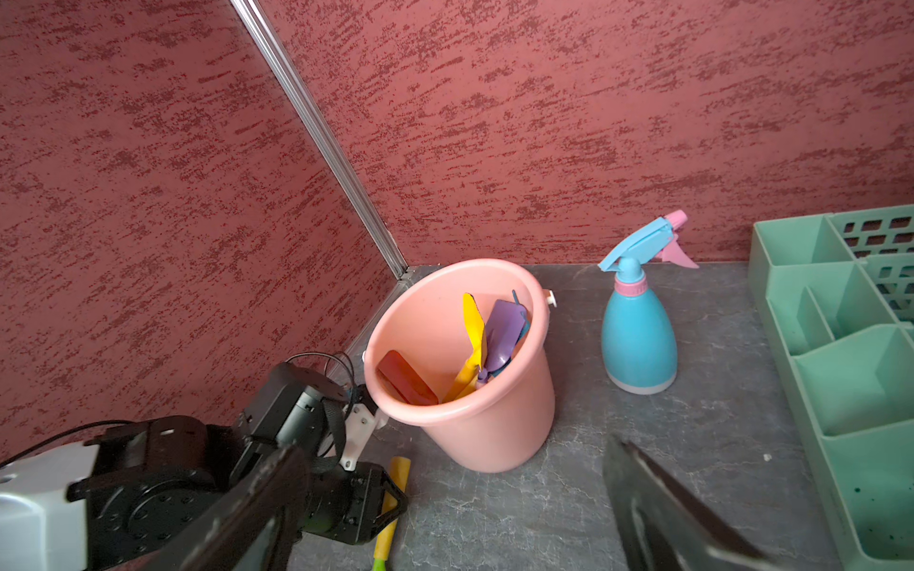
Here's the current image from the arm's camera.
Query: what is distance of the pink bucket at [490, 429] to the camera
Result: 31.4cm
Query: What's the remaining forward stroke to the yellow scoop at [464, 377]?
Result: 26.9cm
Query: Say whether the arm needs to shift left or right to align with the pink bucket at [490, 429].
Result: Right
Query: Compute the distance along the gripper's forward axis from the finger tips to the light-blue spray bottle at [639, 339].
Result: 23.1cm
Query: How far is the yellow scoop at [464, 377] laterally from where the fingertips are?
Result: 1.6cm to the right
